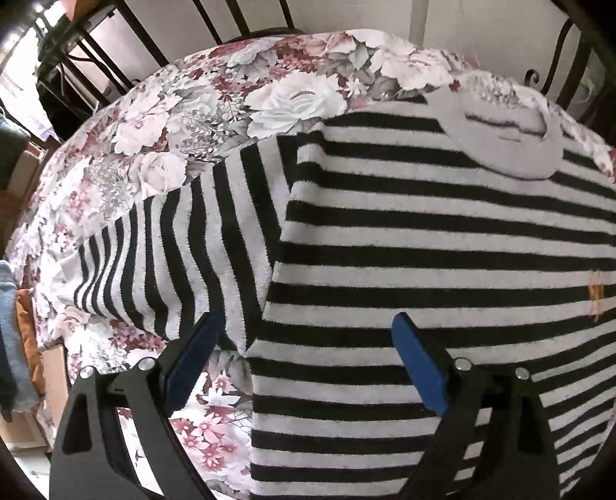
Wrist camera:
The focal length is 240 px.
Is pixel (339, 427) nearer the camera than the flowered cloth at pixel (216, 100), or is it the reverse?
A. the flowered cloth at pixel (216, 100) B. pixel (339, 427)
B.
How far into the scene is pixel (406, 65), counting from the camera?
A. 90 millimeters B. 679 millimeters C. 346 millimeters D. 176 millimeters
D.
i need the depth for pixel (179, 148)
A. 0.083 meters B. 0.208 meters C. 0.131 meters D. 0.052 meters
B.
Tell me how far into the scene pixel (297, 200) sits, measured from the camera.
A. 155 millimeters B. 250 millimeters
A.
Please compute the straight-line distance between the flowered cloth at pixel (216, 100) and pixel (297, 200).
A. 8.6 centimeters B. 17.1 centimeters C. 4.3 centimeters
B.
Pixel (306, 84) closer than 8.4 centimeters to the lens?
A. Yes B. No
B.
